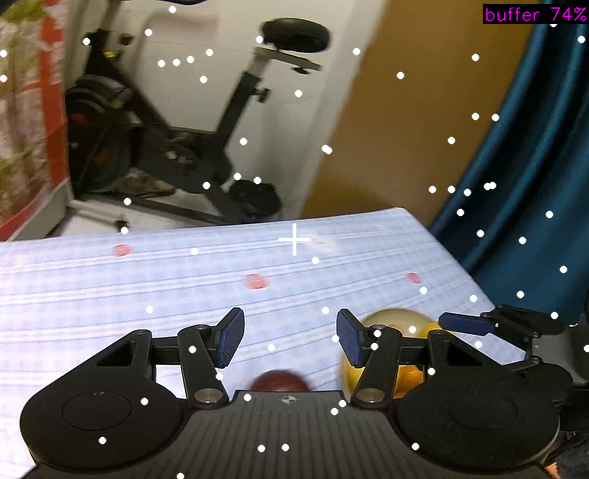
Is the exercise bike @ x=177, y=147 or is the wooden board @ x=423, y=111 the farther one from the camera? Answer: The exercise bike
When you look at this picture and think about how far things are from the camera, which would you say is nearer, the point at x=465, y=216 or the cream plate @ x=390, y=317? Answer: The cream plate @ x=390, y=317
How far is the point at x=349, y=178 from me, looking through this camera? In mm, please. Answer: About 550 millimetres
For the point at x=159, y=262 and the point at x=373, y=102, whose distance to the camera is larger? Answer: The point at x=373, y=102
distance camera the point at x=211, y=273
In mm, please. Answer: About 312 millimetres
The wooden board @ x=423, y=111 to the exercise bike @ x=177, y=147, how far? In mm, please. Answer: About 588 millimetres
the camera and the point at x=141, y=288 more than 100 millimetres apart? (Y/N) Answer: Y
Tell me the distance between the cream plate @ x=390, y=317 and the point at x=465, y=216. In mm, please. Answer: About 429 millimetres
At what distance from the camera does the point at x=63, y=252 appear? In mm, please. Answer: About 259 millimetres
